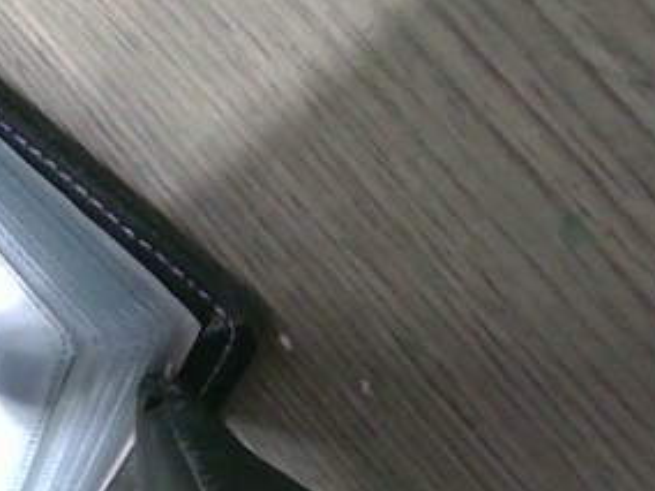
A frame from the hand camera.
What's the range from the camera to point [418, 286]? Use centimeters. About 11.6 cm.
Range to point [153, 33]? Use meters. About 0.118 m.
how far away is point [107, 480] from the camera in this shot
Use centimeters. About 15.6 cm.
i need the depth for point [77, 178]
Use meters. About 0.134 m.
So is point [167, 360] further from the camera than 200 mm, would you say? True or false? False.
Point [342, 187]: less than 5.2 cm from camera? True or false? False.
